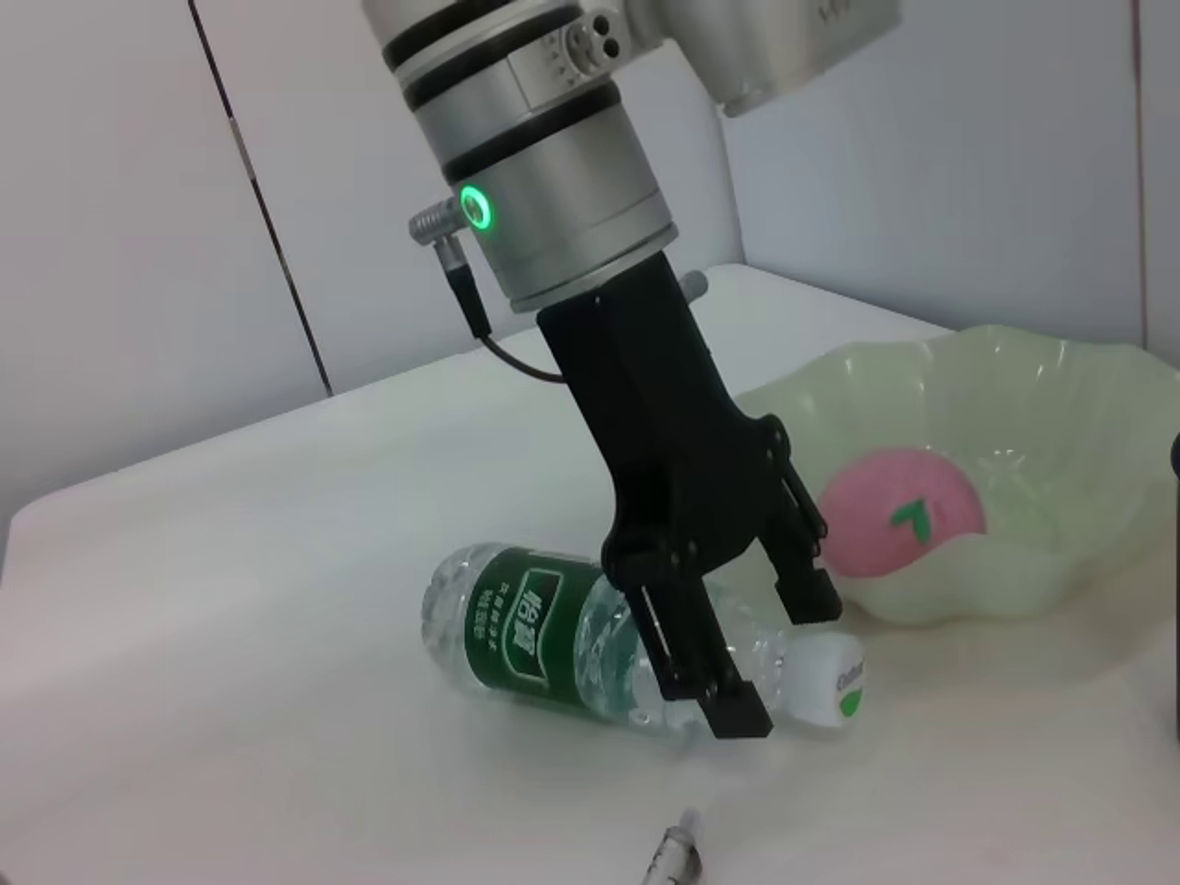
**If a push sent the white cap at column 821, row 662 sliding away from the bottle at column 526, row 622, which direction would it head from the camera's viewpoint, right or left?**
right

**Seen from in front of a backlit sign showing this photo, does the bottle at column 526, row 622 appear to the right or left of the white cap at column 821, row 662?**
left

